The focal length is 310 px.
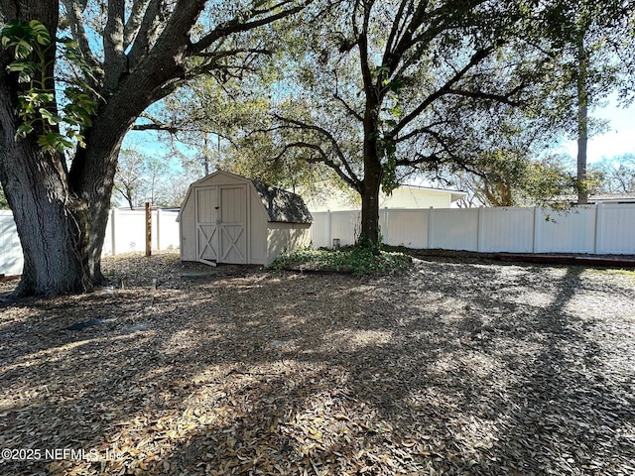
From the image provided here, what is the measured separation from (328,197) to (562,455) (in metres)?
14.3

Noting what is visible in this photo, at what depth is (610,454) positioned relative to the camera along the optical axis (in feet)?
5.41

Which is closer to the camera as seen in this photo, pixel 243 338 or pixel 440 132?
pixel 243 338

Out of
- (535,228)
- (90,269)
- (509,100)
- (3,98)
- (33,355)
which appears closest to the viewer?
(33,355)

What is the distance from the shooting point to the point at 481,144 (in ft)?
23.8

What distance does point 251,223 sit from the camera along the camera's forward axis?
25.8 ft

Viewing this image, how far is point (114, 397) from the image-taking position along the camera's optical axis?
209 cm

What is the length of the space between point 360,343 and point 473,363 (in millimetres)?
1010

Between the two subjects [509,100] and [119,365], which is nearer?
[119,365]

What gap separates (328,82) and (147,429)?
8114 millimetres

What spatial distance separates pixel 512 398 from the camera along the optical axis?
7.10 ft

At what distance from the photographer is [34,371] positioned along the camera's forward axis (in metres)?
2.46

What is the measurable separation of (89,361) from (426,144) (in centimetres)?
816

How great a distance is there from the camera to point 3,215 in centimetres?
647

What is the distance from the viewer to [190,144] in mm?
8977

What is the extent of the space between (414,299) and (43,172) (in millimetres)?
5510

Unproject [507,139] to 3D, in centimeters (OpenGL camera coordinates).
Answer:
(442, 230, -714)

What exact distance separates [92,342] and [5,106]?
3.20 metres

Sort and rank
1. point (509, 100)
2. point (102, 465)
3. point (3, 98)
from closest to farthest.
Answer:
1. point (102, 465)
2. point (3, 98)
3. point (509, 100)

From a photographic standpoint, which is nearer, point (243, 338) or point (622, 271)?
point (243, 338)

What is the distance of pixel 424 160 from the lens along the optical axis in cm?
779

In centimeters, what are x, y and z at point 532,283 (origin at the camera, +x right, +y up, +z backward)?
(417, -88, -595)

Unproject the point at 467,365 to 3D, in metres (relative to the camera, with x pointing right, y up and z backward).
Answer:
(1.29, -1.10, -2.64)
